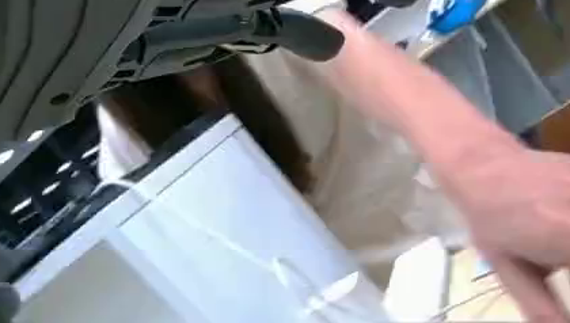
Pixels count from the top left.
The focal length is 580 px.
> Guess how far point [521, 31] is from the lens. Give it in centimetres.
approx. 234 cm
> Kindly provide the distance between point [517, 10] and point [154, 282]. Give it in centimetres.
approx. 226 cm
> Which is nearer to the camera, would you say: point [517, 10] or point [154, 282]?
point [154, 282]
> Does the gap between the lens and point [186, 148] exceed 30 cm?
yep
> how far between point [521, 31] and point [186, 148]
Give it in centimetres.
approx. 218 cm
